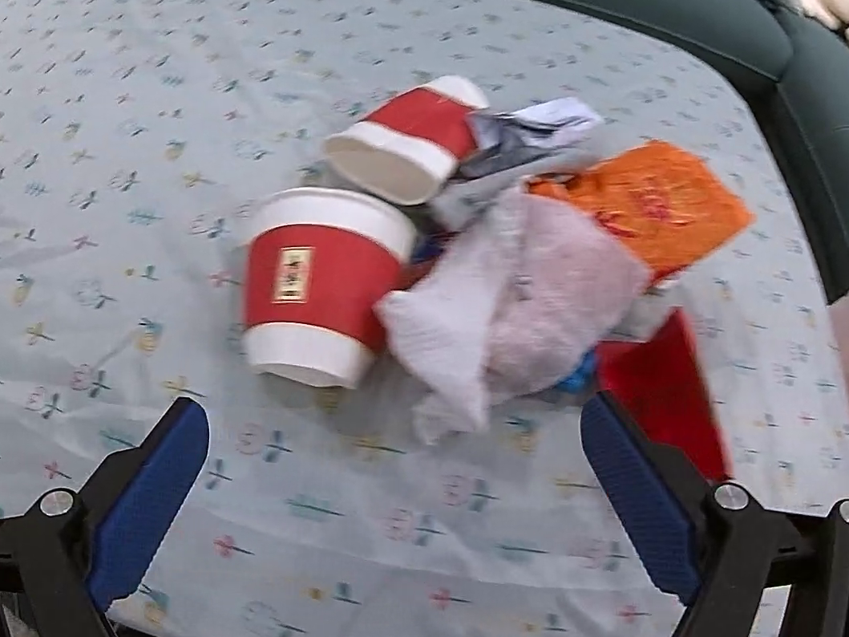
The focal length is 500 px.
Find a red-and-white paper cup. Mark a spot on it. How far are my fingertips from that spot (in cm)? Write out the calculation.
Where the fingertips would meet: at (389, 385), depth ≈ 13.1 cm
Red-and-white paper cup: at (329, 251), depth ≈ 22.2 cm
Forward = object depth - fingertip depth = 22.2 - 13.1 = 9.1 cm
Right of the fingertips ≈ -2.8 cm
Down from the fingertips ≈ -3.7 cm
Straight-line distance = √(forward² + right² + down²) = √(9.1² + (-2.8)² + (-3.7)²) = 10.2 cm
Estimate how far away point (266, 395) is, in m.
0.223
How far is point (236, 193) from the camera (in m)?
0.288
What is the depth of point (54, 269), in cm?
24.3
